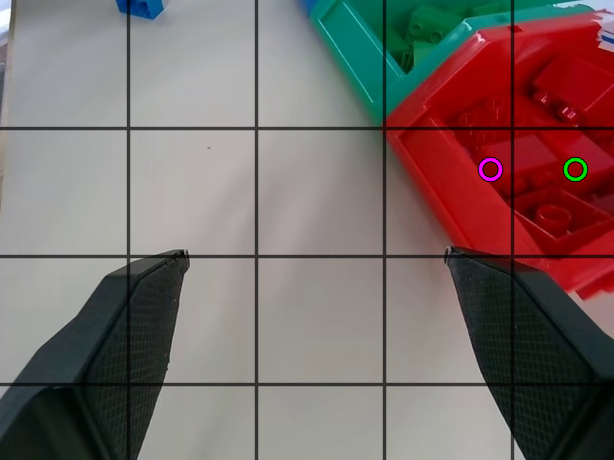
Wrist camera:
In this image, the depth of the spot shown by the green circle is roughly 18.4 centimetres.
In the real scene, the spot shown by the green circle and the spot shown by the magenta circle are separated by 4.1 centimetres, point to point.
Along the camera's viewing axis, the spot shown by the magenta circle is 18.4 centimetres out.
